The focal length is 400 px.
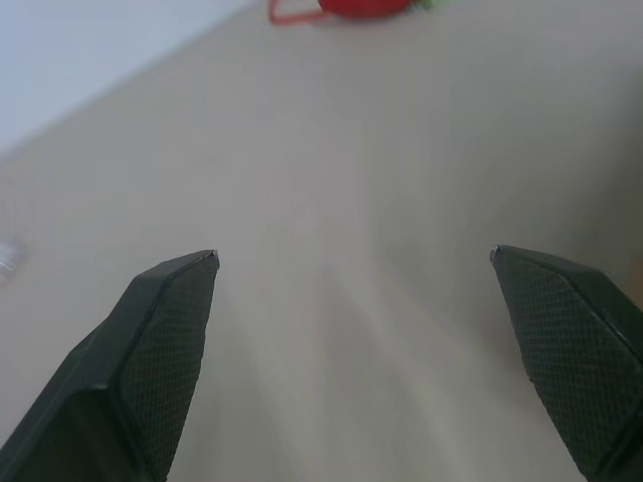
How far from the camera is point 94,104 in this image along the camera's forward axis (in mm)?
478

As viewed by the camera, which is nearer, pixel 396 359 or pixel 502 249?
pixel 502 249

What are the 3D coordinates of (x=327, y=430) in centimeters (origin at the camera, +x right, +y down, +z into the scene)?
(0.3, 7.6, 15.7)

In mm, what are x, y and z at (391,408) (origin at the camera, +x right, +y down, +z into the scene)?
(28, 66, 155)

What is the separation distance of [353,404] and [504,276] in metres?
0.094

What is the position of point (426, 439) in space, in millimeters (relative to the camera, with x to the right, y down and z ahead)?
(38, 71, 139)

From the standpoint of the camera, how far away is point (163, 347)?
0.067 meters

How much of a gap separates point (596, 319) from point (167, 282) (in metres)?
0.073

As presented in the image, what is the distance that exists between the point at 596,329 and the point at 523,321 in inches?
0.91

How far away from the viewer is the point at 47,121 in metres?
0.463

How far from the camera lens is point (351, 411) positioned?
0.526 ft

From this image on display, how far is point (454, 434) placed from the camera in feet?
0.438

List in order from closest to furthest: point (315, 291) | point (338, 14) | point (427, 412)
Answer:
point (427, 412)
point (315, 291)
point (338, 14)

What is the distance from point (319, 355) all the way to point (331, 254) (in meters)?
0.060

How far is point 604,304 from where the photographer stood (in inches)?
2.56

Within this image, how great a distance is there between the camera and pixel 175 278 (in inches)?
2.93

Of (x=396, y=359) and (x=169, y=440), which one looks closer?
(x=169, y=440)

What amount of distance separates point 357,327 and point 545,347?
113 mm

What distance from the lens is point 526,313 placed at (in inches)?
3.36

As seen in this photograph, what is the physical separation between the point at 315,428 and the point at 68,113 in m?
0.487

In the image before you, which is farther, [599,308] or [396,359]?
[396,359]

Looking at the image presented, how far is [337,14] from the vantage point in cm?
38.1

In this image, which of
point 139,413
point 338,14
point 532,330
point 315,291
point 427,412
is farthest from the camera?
point 338,14
